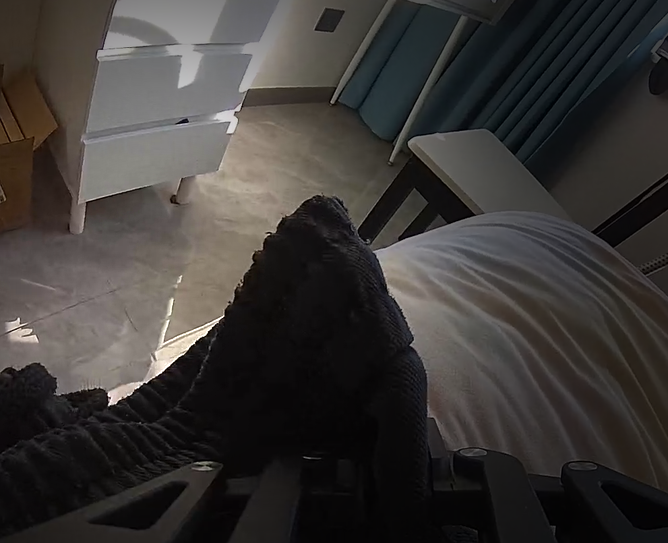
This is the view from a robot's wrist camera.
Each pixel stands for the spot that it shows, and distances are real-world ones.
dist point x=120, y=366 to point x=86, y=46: 61.2 centimetres
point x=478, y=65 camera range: 160.2 centimetres
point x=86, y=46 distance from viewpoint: 78.4 centimetres
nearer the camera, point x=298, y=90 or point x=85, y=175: point x=85, y=175
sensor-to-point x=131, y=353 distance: 95.1 centimetres
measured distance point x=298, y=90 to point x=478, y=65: 66.7 centimetres
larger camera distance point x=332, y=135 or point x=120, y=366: point x=332, y=135
